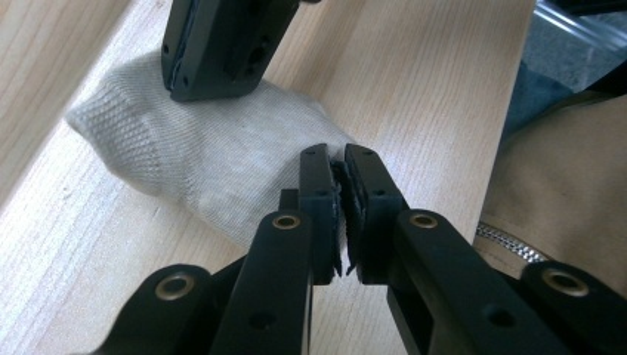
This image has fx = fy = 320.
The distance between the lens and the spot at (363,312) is 0.122 metres.
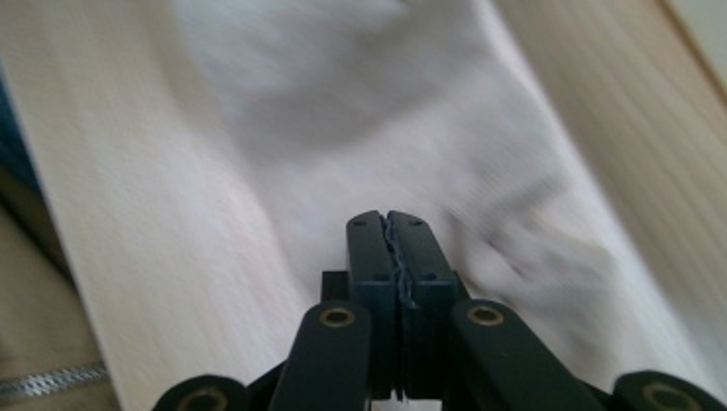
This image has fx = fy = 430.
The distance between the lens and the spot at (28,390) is 0.148 metres.
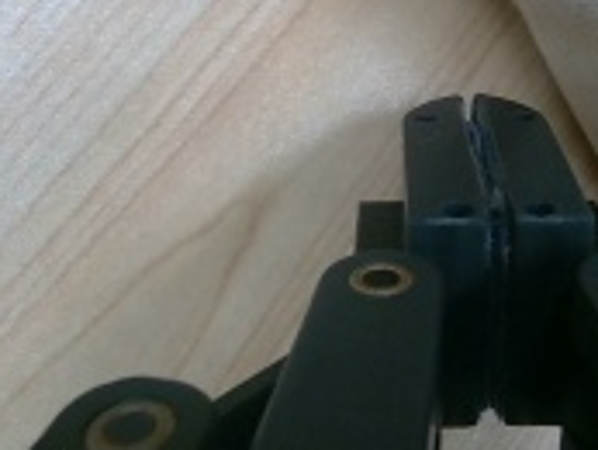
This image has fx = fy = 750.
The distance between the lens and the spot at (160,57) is 0.102 metres.
